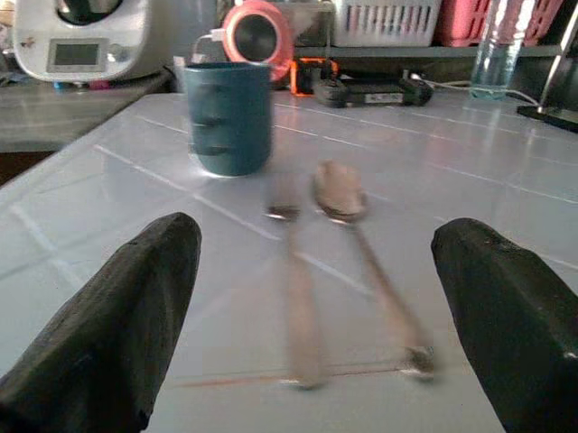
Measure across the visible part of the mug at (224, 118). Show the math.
Real size ≈ 6.9 cm
Edge pixels: (191, 120), (271, 117)
Apparent size = √((271 - 191)² + (120 - 117)²) = 80 px
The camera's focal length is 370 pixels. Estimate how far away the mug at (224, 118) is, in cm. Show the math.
Depth = focal length · real size / apparent size = 370 · 6.9 / 80 = 31.9 cm
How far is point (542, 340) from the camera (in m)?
0.060
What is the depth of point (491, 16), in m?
0.681
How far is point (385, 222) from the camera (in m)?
0.268
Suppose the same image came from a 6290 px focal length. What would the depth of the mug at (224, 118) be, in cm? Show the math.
Depth = focal length · real size / apparent size = 6290 · 6.9 / 80 = 542.5 cm
